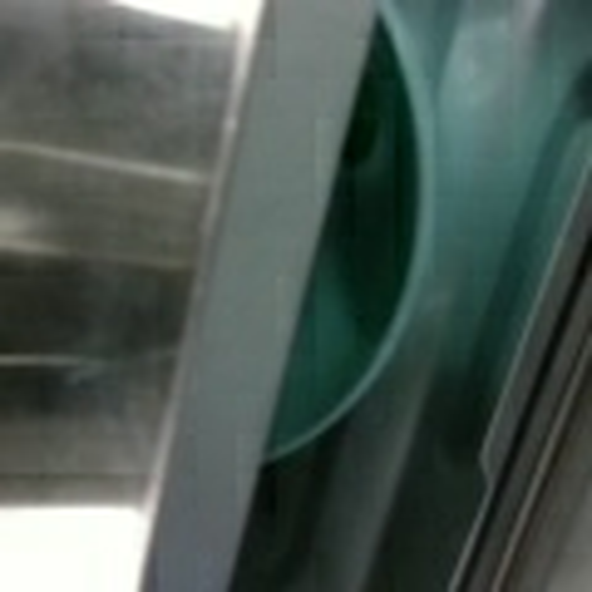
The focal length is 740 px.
1. What's the depth of the pale grey bar seen at <249, 323> in this frame? Use a full sentence.
The camera depth at the pale grey bar seen at <249, 323> is 3.5 inches.
2. What's the depth of the spot at <451, 530> in this frame? Use a full sentence.
The camera depth at the spot at <451, 530> is 7.7 inches.
3. What's the depth of the spot at <323, 545> in this frame? Use a full sentence.
The camera depth at the spot at <323, 545> is 8.7 inches.
4. What's the depth of the spot at <229, 377> in this frame? Use a full sentence.
The camera depth at the spot at <229, 377> is 3.6 inches.
